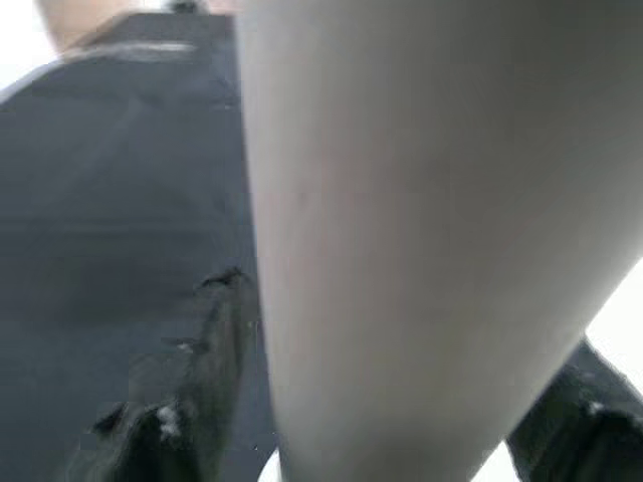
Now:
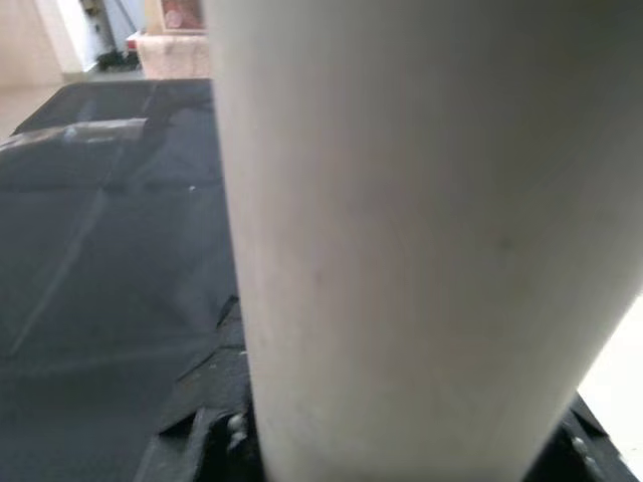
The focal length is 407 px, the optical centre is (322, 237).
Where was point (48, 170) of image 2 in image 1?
[99, 79]
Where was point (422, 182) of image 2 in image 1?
out of view
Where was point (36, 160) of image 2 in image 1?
[90, 71]
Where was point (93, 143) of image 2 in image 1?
[142, 61]
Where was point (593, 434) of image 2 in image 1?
on the gripper
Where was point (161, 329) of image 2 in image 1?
[170, 214]
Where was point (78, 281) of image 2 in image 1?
[107, 169]
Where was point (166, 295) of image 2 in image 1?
[180, 188]
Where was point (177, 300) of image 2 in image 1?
[189, 193]
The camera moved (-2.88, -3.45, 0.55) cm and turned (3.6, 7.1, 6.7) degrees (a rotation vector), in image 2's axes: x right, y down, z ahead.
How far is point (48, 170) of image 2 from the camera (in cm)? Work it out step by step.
In image 1: (99, 79)
Lens distortion: small
Without the rotation = (99, 79) rotated by (-3.6, -7.1, -6.7) degrees = (17, 128)
Shift in y = 128 − 170 = -42 px
Pixels from centre = 128 − 237 = -109 px
Depth = (focal length × move down − pixels from centre × move ahead) ÷ shift = (407 × (-3.45) − (-109) × 0.55) ÷ (-42) = (-1404.15 − (-59.95)) ÷ (-42) = -1344.2 ÷ (-42) = 32.0 cm
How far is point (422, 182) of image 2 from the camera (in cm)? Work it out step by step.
In image 1: out of view, so can't triangulate
Depth by eye ≈ 4.0 cm
